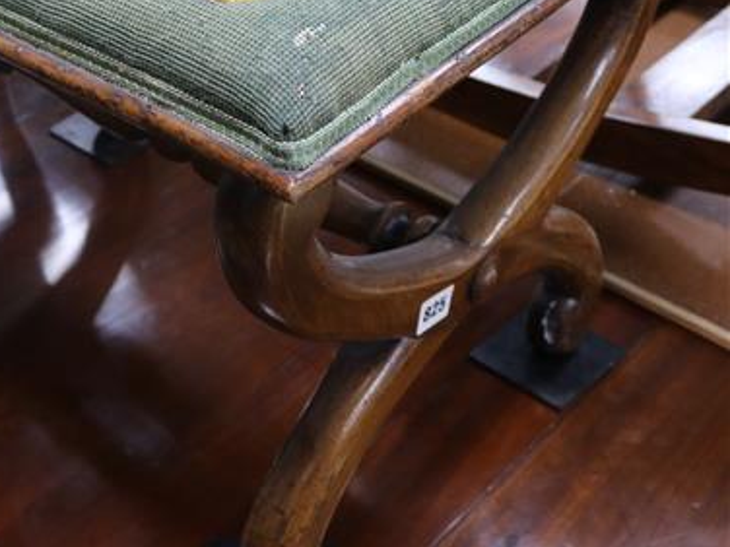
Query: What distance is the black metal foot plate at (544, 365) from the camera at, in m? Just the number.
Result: 1.37
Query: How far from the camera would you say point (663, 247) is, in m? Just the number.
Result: 1.50
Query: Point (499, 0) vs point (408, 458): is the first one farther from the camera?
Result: no
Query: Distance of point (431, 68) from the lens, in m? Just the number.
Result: 1.02
